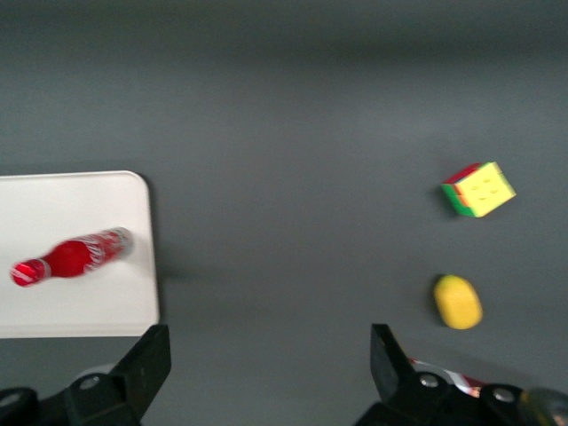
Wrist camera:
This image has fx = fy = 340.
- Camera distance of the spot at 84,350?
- It's about 57.2 centimetres away.
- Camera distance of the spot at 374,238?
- It's about 53.4 centimetres away.
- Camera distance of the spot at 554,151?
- It's about 51.2 centimetres away.
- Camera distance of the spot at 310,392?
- It's about 56.2 centimetres away.
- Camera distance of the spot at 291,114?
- It's about 52.1 centimetres away.
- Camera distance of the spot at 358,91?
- It's about 51.4 centimetres away.
